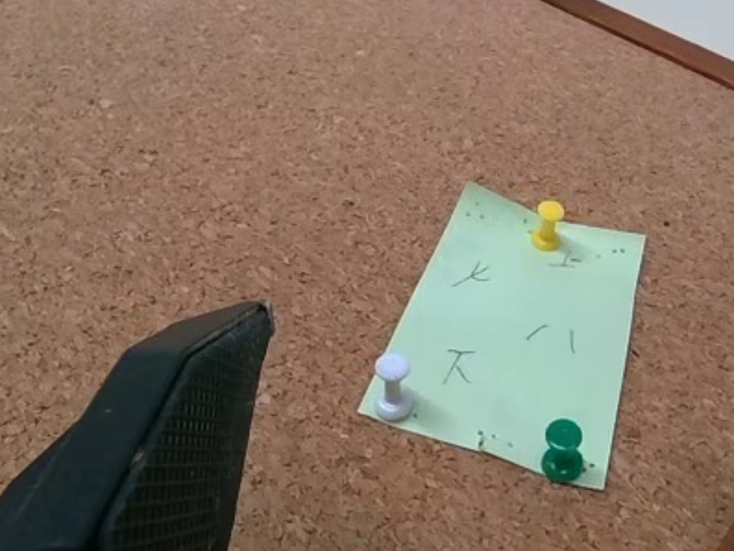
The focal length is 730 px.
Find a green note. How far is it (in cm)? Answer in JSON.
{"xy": [524, 341], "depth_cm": 16.4}
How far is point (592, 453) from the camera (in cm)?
14.4
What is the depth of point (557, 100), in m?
0.247
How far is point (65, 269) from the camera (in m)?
0.165
